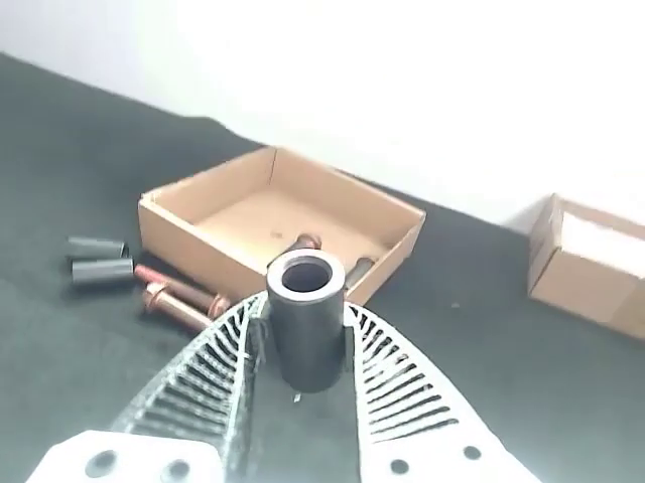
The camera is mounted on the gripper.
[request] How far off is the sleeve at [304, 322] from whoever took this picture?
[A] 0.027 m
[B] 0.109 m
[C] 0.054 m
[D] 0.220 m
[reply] B
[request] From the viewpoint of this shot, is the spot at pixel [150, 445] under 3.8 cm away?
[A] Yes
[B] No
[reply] B
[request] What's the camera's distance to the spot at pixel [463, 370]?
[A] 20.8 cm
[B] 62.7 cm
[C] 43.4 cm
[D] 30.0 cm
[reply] D
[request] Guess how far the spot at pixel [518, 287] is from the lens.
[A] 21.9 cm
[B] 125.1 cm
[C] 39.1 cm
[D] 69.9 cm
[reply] C
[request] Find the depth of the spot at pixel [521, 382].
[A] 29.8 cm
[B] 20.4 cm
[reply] A
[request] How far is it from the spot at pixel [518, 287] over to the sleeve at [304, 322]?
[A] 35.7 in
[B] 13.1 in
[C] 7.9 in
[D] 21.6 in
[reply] B
